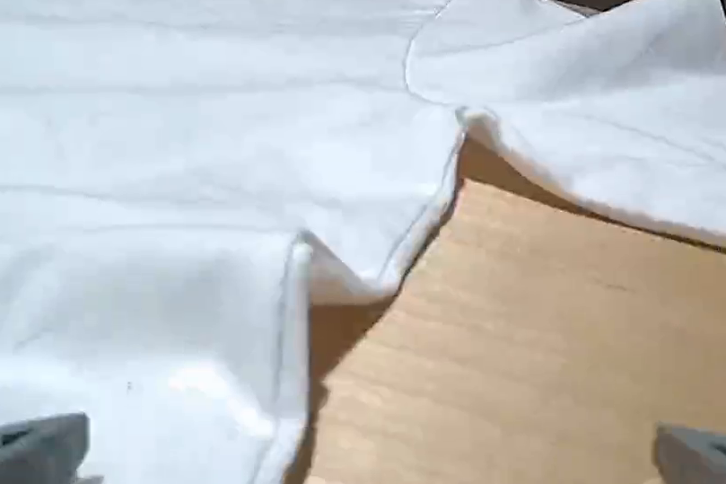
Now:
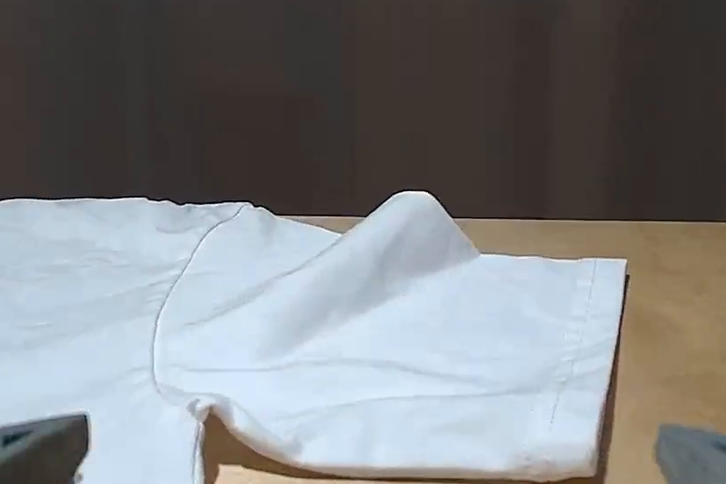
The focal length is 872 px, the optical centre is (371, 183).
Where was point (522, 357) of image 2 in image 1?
out of view
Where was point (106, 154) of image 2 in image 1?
out of view
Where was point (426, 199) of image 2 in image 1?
out of view
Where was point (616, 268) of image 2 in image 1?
out of view
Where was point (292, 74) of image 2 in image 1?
out of view
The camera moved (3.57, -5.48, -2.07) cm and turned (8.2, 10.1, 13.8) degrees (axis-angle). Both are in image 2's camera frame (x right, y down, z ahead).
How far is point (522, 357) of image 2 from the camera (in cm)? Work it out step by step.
Same point in image 1: out of view, so can't triangulate
Depth by eye ≈ 31.6 cm
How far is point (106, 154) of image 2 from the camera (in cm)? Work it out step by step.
Same point in image 1: out of view, so can't triangulate
Depth by eye ≈ 105.6 cm
